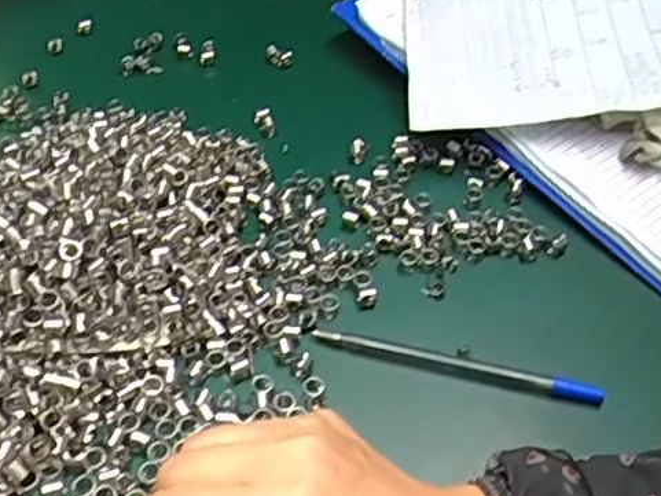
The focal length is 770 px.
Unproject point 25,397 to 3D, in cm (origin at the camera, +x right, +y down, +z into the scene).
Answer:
(-13.5, 6.6, 33.9)

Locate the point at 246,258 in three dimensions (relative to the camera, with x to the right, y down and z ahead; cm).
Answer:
(-4.6, 0.6, 41.8)

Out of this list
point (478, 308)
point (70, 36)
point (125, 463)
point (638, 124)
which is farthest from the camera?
point (70, 36)

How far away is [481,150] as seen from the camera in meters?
0.481

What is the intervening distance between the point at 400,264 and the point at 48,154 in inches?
8.23

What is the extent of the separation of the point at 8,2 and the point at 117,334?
382 millimetres

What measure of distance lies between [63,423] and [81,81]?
0.286m

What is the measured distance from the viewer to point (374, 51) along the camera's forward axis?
1.752 ft

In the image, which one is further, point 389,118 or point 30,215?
point 389,118

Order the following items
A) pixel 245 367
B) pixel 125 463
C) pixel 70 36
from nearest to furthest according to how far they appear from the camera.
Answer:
pixel 125 463 < pixel 245 367 < pixel 70 36

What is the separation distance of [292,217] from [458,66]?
145mm

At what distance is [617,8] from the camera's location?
494 mm

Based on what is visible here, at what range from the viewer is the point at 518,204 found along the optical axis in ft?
1.504

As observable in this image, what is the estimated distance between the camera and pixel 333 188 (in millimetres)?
462

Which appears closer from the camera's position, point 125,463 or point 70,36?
point 125,463

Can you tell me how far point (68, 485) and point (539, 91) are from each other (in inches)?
13.32

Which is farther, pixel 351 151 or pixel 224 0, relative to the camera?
pixel 224 0

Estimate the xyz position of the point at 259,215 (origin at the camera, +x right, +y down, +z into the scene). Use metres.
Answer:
(-0.041, -0.019, 0.445)

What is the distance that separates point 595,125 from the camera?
47.5 centimetres

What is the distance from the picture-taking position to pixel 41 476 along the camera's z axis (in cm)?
33.2

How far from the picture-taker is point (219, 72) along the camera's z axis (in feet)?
1.824

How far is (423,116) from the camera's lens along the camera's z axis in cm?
47.1

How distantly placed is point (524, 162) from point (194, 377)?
0.235 meters
